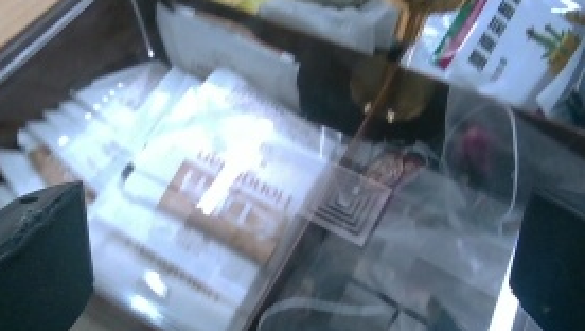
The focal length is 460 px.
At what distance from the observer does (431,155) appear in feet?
0.53

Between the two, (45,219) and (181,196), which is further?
(181,196)

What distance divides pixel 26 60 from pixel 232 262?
109 mm

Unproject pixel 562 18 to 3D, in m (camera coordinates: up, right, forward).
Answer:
(0.062, 0.114, 0.206)

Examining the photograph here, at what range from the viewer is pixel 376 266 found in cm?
13.9

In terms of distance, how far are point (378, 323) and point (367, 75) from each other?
0.10 metres

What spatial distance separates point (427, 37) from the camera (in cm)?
18.6

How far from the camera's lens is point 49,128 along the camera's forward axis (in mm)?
182

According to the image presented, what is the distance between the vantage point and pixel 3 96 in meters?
0.16

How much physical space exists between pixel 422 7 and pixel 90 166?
12.9 cm

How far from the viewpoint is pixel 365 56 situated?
0.591ft

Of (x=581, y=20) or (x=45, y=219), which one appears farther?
(x=581, y=20)

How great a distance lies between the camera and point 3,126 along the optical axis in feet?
0.55

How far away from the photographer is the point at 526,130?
0.16 metres

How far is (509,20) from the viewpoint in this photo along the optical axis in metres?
0.19

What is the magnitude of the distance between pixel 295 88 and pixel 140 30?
85mm

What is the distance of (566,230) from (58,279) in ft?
0.29

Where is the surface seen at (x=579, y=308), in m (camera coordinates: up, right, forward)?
(-0.024, 0.047, 0.078)

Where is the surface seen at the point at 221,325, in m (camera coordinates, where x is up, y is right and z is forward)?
(-0.051, -0.023, 0.143)

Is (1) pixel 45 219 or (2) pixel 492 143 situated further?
(2) pixel 492 143

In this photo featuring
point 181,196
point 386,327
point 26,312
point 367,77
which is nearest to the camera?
point 26,312

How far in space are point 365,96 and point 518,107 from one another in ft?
0.17

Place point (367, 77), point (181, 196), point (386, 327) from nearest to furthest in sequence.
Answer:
point (386, 327) < point (181, 196) < point (367, 77)
